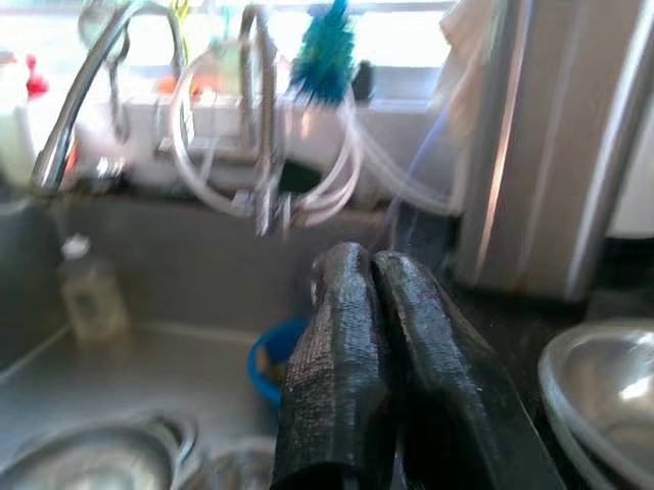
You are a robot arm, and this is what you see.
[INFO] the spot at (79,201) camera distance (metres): 0.61
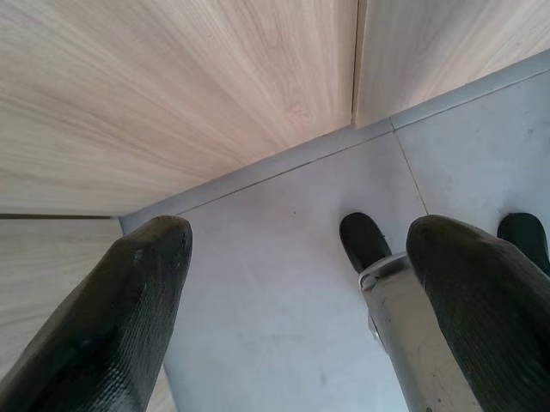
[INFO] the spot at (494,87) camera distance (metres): 0.61
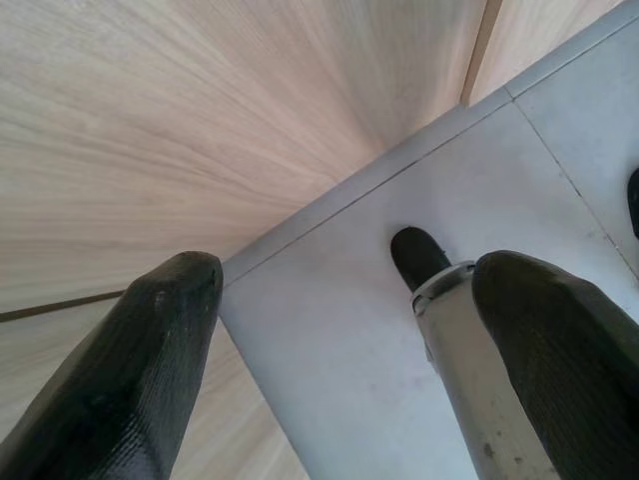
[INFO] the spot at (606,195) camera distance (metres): 0.56
